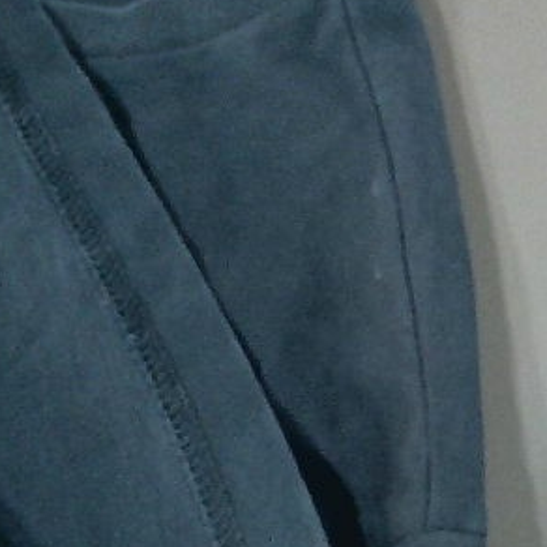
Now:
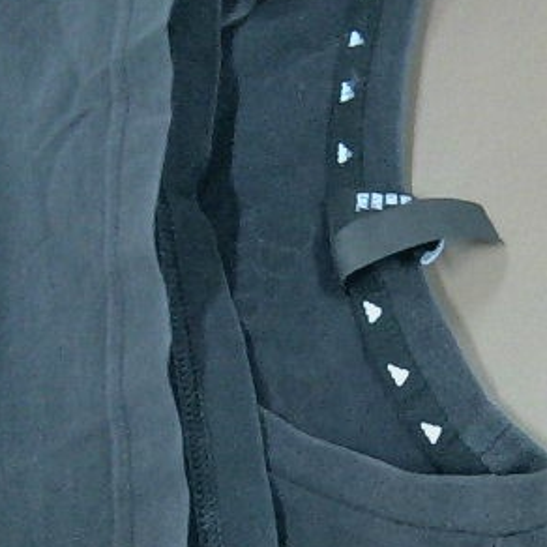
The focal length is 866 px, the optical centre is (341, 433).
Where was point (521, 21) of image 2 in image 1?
out of view
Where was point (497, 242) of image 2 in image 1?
out of view
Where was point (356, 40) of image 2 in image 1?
out of view
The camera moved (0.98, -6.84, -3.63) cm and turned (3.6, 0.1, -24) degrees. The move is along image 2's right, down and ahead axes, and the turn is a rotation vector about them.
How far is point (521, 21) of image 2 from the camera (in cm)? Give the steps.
Match in image 1: out of view, so can't triangulate
Depth by eye ≈ 32.4 cm
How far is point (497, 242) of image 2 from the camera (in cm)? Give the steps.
Match in image 1: out of view, so can't triangulate
Depth by eye ≈ 28.7 cm
